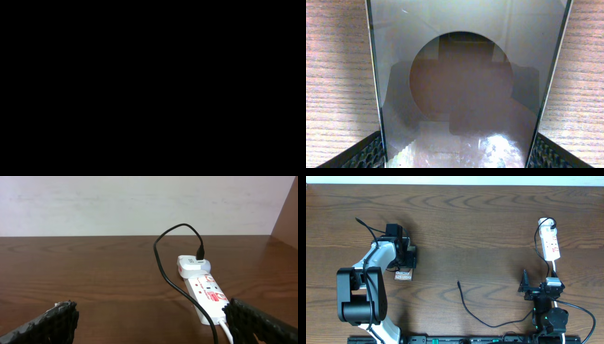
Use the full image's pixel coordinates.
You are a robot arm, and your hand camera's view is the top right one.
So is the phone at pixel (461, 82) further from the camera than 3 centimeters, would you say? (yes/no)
Yes
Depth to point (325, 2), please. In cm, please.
7.2 centimeters
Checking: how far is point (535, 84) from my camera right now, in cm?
7.9 centimeters
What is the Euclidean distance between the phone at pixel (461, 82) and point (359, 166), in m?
0.059 meters
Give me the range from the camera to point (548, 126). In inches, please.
3.7 inches
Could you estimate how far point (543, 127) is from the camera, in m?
0.094 meters
